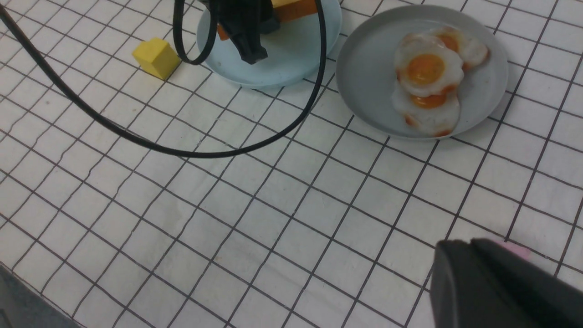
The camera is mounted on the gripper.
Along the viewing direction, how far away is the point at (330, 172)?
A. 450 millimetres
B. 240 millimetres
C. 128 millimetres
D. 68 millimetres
A.

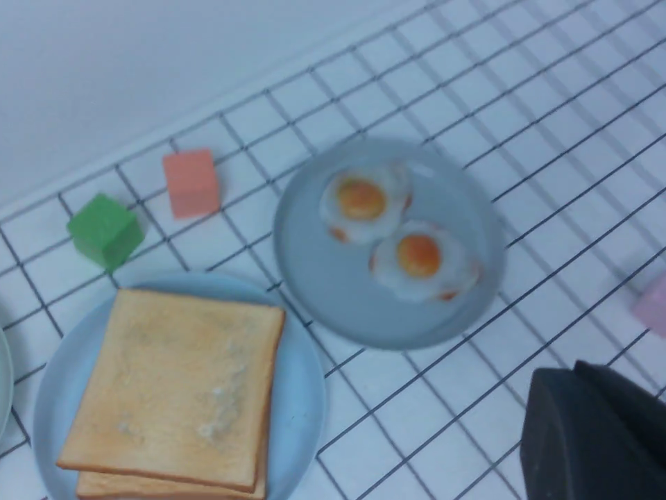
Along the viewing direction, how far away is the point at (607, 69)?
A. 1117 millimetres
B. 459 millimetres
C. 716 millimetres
C.

